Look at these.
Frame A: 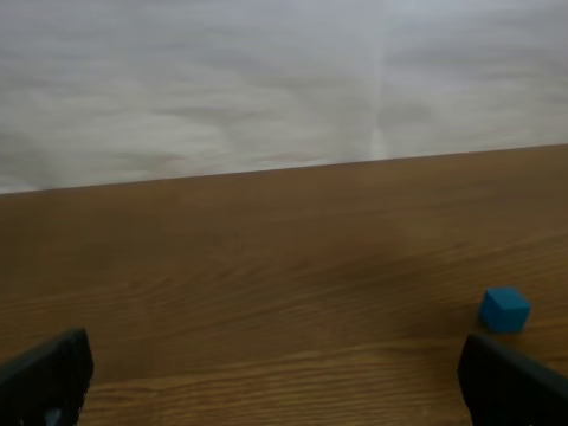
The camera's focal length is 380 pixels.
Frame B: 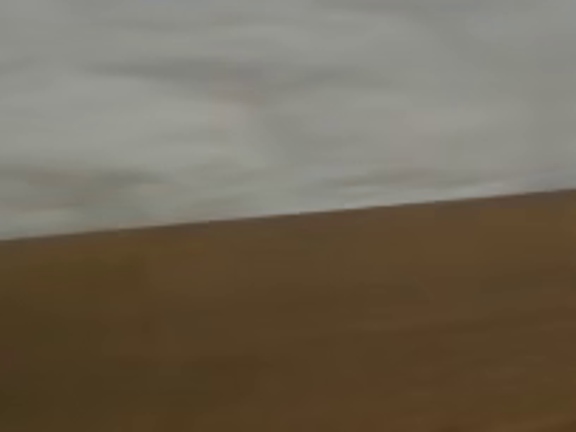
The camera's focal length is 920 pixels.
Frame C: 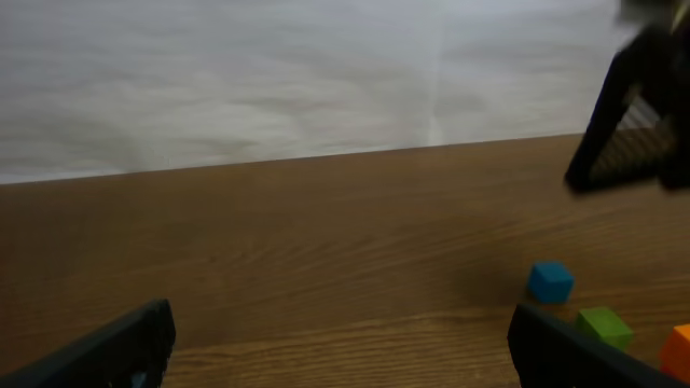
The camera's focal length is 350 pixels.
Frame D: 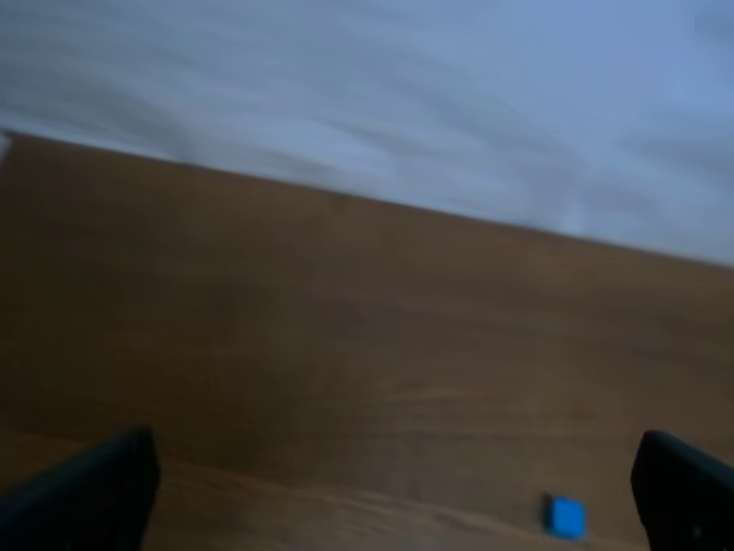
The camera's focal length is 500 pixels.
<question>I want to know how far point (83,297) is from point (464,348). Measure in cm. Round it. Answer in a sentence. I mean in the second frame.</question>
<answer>That's roughly 23 cm.</answer>
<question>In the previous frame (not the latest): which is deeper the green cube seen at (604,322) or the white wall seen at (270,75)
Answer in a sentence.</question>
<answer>The white wall is more distant.</answer>
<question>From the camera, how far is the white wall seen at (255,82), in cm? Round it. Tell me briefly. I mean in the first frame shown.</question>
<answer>Close to 58 cm.</answer>
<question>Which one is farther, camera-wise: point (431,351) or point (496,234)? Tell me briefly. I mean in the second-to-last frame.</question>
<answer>Probably point (496,234).</answer>
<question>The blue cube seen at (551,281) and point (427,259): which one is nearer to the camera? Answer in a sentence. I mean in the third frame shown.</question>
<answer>That would be the blue cube seen at (551,281).</answer>
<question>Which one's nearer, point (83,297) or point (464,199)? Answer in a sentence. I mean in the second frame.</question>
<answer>Point (83,297) is closer.</answer>
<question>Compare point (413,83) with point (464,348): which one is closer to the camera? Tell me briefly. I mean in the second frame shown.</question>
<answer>Point (464,348), it seems.</answer>
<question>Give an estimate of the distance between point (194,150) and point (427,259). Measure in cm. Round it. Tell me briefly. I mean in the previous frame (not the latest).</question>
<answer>Roughly 44 cm in a straight line.</answer>
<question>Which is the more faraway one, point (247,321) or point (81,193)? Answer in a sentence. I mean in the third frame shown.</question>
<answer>Point (81,193) lies farther out.</answer>
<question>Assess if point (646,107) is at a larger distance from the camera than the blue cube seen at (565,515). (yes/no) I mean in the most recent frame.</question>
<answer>Yes.</answer>
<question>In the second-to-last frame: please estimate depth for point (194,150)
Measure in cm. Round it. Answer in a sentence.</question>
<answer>I'd estimate 61 cm.</answer>
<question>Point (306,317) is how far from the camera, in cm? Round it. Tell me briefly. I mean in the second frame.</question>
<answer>Roughly 51 cm from the viewpoint.</answer>
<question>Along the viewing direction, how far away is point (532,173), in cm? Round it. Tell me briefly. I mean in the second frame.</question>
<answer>65 cm.</answer>
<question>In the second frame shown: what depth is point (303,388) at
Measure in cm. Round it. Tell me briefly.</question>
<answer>Looks like 45 cm.</answer>
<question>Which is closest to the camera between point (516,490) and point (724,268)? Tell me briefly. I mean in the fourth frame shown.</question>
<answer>Going with point (516,490).</answer>
